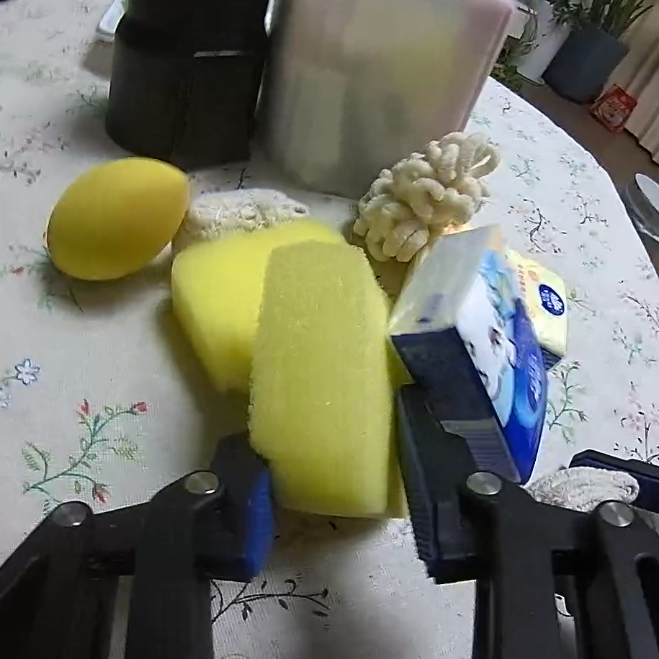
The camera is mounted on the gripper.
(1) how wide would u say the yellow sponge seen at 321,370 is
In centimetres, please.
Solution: 3.1 cm
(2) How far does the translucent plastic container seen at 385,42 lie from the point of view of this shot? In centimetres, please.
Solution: 16.4 cm
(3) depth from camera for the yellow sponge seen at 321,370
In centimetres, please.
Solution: 9.4 cm
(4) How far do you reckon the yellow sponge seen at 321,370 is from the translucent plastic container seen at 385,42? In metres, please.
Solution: 0.140 m
